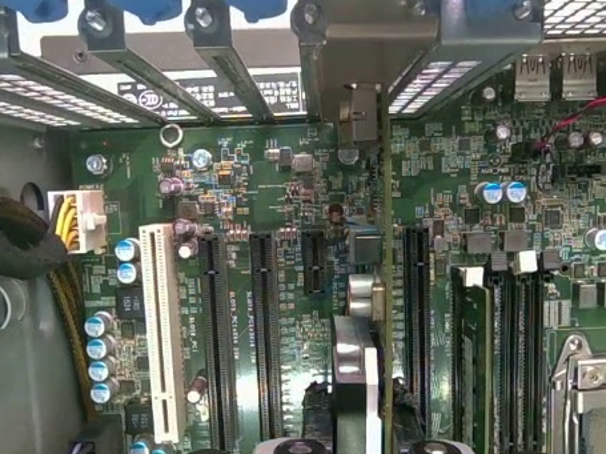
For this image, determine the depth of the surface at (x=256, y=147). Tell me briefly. The surface at (x=256, y=147) lies at roughly 0.212m from the camera.
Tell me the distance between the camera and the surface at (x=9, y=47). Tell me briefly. The camera is separated from the surface at (x=9, y=47) by 0.105m.
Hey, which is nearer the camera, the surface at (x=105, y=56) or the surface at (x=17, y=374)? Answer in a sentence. Between the surface at (x=105, y=56) and the surface at (x=17, y=374), the lens is nearest to the surface at (x=105, y=56).
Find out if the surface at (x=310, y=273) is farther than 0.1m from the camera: Yes
